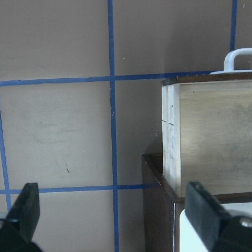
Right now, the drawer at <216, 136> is 0.292 metres from the gripper tips.
